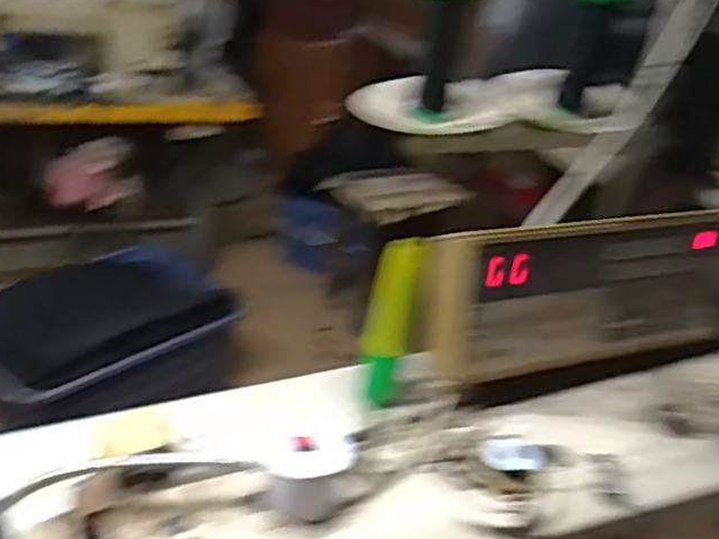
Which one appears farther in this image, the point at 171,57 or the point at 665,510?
the point at 171,57

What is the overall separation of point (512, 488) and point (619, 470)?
66 mm

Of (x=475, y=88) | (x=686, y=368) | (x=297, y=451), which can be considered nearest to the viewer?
(x=297, y=451)

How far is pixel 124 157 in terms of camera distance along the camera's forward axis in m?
1.639

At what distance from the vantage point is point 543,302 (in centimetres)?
39.6

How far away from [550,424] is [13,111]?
54.95 inches

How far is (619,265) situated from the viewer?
16.52 inches

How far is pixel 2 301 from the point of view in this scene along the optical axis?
140.9cm

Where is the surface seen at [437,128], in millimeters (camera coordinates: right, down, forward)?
(63, -115, 603)

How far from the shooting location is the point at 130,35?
1551mm

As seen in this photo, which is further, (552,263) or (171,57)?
(171,57)

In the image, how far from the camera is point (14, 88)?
1.464 m

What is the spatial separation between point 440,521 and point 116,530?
14.4 cm

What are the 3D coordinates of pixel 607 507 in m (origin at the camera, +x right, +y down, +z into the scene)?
(0.123, 0.119, 0.340)

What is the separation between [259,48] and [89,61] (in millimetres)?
982

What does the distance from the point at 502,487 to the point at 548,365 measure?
0.111m

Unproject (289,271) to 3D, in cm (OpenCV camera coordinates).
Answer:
(-21.8, 1.2, 212.7)

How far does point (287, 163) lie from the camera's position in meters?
2.348

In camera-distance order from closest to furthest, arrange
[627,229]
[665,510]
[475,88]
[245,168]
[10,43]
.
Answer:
[665,510]
[627,229]
[475,88]
[10,43]
[245,168]

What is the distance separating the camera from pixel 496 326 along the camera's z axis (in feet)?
1.237

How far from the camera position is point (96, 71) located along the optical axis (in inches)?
62.22

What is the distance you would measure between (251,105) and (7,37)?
52.5 cm
